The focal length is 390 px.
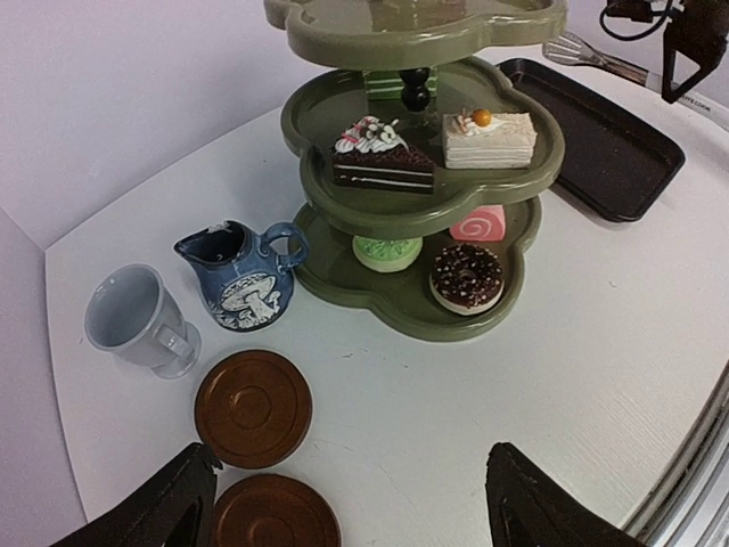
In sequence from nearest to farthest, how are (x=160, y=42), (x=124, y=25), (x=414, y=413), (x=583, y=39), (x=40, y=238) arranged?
(x=414, y=413) → (x=124, y=25) → (x=160, y=42) → (x=40, y=238) → (x=583, y=39)

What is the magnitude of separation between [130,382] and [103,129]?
37.4 cm

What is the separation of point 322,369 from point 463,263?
159mm

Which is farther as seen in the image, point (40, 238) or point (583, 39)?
point (583, 39)

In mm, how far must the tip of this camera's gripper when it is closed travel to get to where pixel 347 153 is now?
206

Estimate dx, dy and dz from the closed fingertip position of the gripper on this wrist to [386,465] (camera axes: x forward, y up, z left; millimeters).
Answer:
(189, -106, -26)

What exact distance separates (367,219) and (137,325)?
0.246 m

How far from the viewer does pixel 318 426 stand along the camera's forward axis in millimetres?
308

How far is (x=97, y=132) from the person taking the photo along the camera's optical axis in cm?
46.7

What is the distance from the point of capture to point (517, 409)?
29.1cm

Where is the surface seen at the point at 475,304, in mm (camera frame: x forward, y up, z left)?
(323, -32, -105)

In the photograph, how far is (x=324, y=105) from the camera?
34.6 cm

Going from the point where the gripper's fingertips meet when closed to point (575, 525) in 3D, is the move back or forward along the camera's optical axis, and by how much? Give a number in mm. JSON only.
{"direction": "back", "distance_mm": 40}

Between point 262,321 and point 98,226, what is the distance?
355 mm

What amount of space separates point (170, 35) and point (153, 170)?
220 mm

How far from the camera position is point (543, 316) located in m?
0.335

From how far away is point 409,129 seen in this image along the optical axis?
0.296m

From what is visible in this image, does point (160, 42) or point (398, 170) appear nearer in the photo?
point (398, 170)

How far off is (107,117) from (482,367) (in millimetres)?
585

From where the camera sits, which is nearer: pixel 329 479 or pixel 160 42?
pixel 329 479

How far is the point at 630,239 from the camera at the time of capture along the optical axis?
368mm

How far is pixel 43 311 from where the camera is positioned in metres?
0.428

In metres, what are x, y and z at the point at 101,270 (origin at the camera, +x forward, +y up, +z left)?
(0.448, -0.005, 0.341)

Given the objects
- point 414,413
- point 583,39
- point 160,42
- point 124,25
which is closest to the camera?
point 414,413

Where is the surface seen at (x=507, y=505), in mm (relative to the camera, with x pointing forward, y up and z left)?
(78, -59, -38)

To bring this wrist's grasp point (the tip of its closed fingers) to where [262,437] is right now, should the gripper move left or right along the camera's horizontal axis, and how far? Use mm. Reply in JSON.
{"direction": "left", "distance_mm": 77}

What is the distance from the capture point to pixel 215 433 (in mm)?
303
